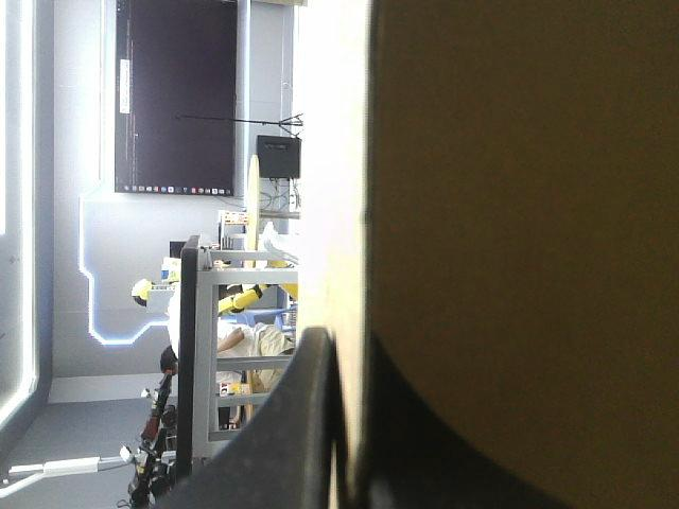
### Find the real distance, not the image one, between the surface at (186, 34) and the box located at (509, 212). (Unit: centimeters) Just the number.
536

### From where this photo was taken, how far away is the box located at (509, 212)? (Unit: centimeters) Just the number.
9

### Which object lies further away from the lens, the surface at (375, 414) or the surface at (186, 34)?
surface at (186, 34)

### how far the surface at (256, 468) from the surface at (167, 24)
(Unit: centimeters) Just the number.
541

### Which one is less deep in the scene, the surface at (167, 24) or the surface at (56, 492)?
surface at (56, 492)

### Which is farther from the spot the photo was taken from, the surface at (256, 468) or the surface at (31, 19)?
surface at (31, 19)

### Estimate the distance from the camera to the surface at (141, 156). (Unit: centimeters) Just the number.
491

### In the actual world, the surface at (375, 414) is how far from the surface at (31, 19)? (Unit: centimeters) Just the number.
516

